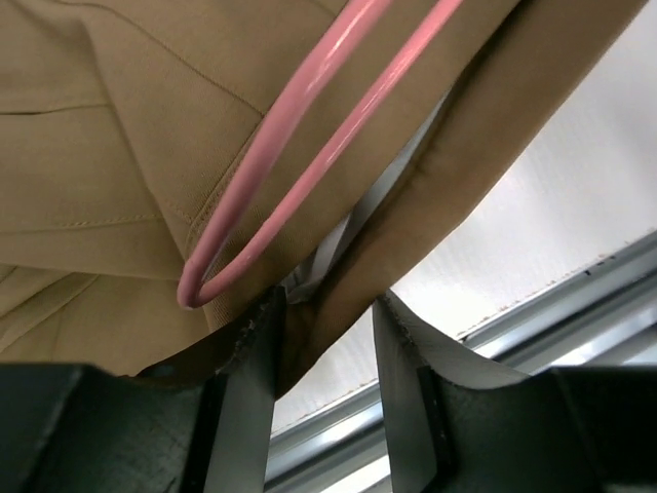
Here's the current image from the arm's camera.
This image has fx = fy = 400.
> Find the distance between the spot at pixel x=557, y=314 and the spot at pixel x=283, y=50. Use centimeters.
17.7 cm.
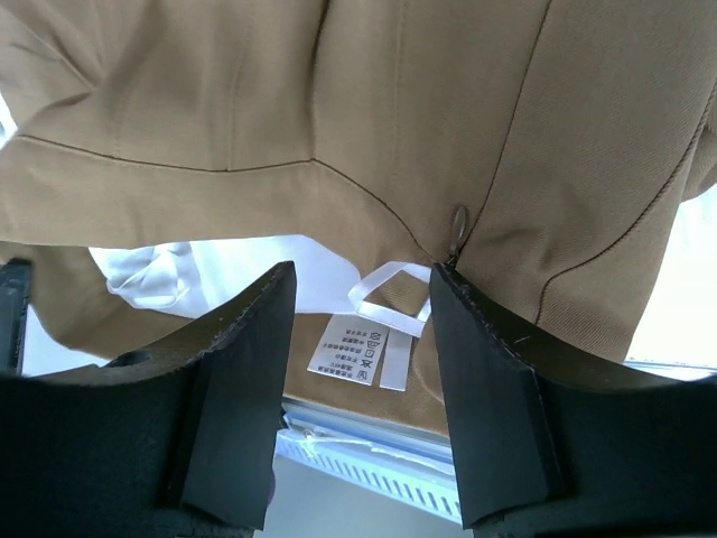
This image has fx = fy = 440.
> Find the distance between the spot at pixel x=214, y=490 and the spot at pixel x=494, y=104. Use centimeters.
11.1 cm.
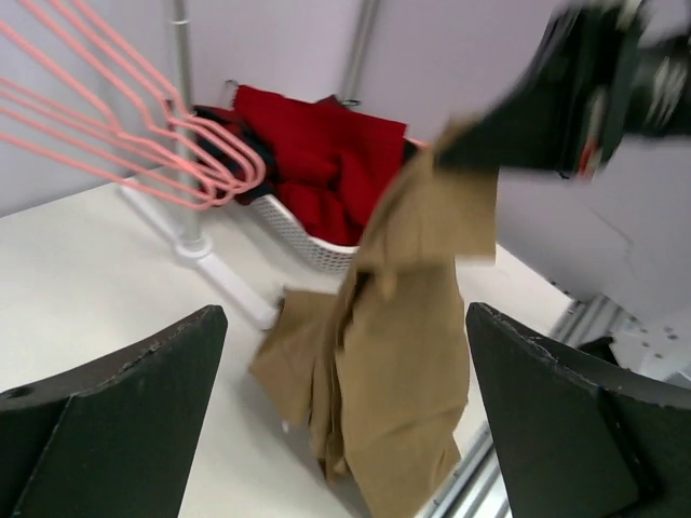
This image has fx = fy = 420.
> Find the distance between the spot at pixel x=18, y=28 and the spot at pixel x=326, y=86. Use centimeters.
60.7 cm.
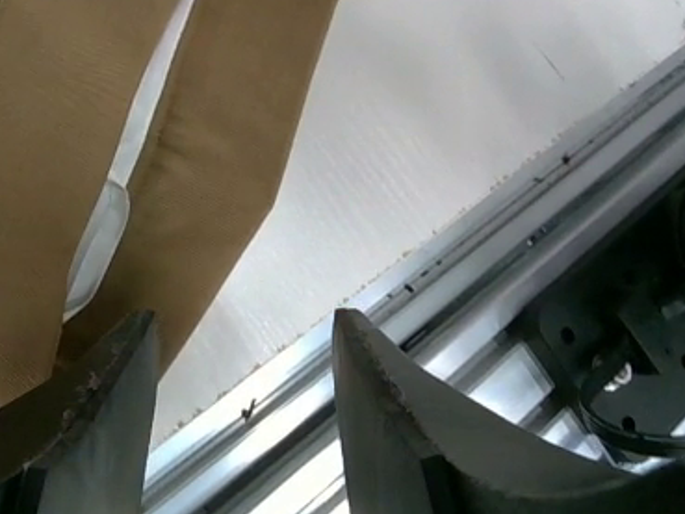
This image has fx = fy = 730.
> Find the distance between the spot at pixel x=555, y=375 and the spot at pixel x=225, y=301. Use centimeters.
12.7 cm.
